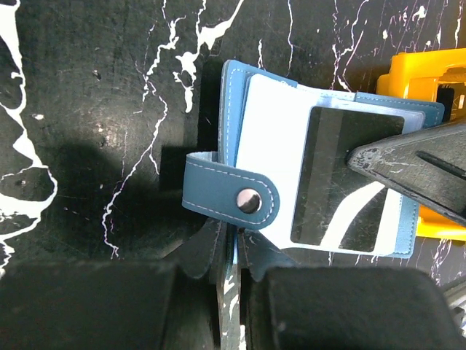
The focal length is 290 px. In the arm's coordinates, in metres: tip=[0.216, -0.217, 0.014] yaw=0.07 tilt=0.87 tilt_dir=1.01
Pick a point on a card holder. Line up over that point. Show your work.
Card holder: pixel (212, 197)
Going straight down, the gripper lands at: (222, 210)
Error right in the image ≈ -0.027 m
Error up in the image ≈ 0.020 m
Image right, in the arm's axes = (cos(yaw), sin(yaw)) = (cos(0.07), sin(0.07)) = (0.998, 0.070)
Image up, in the arm's axes = (-sin(yaw), cos(yaw)) = (-0.070, 0.998)
Move = error right · image right + error up · image up = -0.027 · (0.998, 0.070) + 0.020 · (-0.070, 0.998) = (-0.028, 0.018) m
Target = tip + move = (0.216, -0.217) + (-0.028, 0.018) = (0.188, -0.199) m
Length of the move = √((-0.028)² + 0.018²) = 0.033 m
Lined up before moving (within 0.02 m)? 0.033 ≥ 0.02, so no
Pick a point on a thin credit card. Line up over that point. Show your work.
Thin credit card: pixel (337, 131)
Going straight down, the gripper lands at: (222, 210)
Error right in the image ≈ 0.063 m
Error up in the image ≈ 0.043 m
Image right, in the arm's axes = (cos(yaw), sin(yaw)) = (cos(0.07), sin(0.07)) = (0.998, 0.070)
Image up, in the arm's axes = (-sin(yaw), cos(yaw)) = (-0.070, 0.998)
Move = error right · image right + error up · image up = 0.063 · (0.998, 0.070) + 0.043 · (-0.070, 0.998) = (0.060, 0.047) m
Target = tip + move = (0.216, -0.217) + (0.060, 0.047) = (0.276, -0.170) m
Length of the move = √(0.060² + 0.047²) = 0.076 m
Lined up before moving (within 0.02 m)? 0.076 ≥ 0.02, so no
